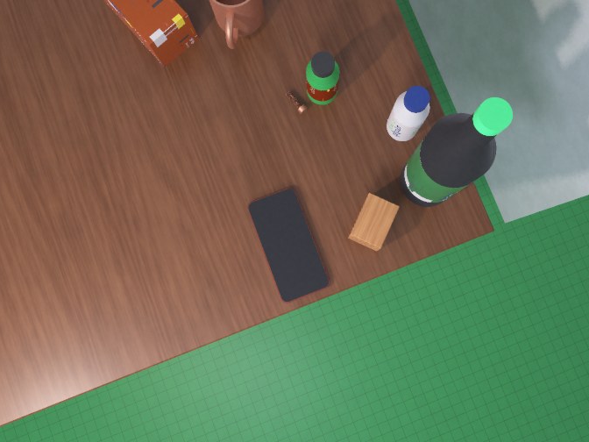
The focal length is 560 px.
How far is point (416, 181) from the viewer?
67.7 cm

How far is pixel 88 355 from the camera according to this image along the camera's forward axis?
0.76 m

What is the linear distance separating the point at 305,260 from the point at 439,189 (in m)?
0.21

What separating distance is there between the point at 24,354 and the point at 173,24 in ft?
1.58

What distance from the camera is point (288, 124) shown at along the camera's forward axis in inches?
31.16

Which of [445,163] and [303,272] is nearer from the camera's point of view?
[445,163]

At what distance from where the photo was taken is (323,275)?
0.76 m

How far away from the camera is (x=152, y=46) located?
0.74 m

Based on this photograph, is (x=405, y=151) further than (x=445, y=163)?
Yes

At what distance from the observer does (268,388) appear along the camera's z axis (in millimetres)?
1574

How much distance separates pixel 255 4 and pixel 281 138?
0.592ft

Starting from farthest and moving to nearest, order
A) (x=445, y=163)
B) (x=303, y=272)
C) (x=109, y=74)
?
(x=109, y=74)
(x=303, y=272)
(x=445, y=163)

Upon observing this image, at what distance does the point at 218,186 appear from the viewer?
2.574 ft

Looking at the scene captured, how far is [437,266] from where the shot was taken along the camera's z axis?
1596mm

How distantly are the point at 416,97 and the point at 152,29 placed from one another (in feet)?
1.16

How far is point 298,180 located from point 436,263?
930mm

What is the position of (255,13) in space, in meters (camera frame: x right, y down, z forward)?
(-0.053, -0.285, 0.768)

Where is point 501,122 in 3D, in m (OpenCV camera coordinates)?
(0.180, -0.086, 0.474)

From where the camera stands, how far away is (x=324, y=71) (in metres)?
0.70

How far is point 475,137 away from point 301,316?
115.3cm

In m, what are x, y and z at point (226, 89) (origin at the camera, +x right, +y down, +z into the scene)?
(-0.096, -0.188, 0.801)

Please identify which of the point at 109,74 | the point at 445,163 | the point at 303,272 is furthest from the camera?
the point at 109,74
